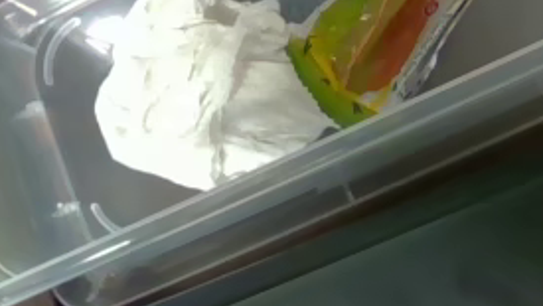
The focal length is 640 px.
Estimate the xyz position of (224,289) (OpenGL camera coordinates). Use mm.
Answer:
(-18, -51, -240)

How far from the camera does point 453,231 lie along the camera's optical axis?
238 millimetres

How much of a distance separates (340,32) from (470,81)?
0.073 m

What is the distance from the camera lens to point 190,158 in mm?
234

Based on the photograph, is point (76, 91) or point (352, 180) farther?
point (76, 91)

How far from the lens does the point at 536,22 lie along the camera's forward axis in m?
0.246

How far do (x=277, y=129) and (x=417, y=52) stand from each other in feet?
0.185

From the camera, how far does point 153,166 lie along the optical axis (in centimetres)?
24.0

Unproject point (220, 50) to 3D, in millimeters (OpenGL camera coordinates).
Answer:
(-18, 36, -227)

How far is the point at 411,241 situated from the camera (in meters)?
0.239

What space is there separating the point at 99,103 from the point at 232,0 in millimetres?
62

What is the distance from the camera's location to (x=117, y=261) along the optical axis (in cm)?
16.8

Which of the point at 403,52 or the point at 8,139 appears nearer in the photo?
the point at 403,52

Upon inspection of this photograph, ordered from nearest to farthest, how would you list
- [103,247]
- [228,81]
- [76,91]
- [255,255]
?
[103,247] → [228,81] → [255,255] → [76,91]

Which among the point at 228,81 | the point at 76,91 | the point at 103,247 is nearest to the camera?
the point at 103,247

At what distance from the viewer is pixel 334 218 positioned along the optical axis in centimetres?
24.6

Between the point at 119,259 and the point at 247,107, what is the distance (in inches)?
3.19

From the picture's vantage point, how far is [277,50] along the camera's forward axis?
0.229m

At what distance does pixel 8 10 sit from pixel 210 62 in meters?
0.105

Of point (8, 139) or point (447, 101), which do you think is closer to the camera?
point (447, 101)

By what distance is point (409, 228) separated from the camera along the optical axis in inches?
9.50

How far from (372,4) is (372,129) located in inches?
3.22

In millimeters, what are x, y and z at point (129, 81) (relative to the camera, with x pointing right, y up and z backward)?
(-51, 26, -233)
